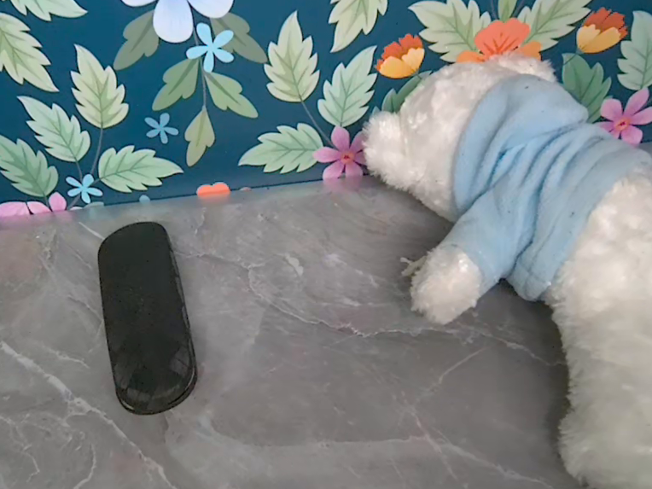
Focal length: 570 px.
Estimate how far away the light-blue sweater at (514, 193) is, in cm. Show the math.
Actual size ≈ 11.8 cm
Edges: (466, 254), (584, 107)
Size in pixels = √((584 − 466)² + (254 − 107)²) = 189 px
Distance = focal length × actual size / size in pixels = 570 × 11.8 / 189 = 35.6 cm
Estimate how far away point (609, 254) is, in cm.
33.1
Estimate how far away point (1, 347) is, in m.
0.458
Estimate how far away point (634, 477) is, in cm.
30.1
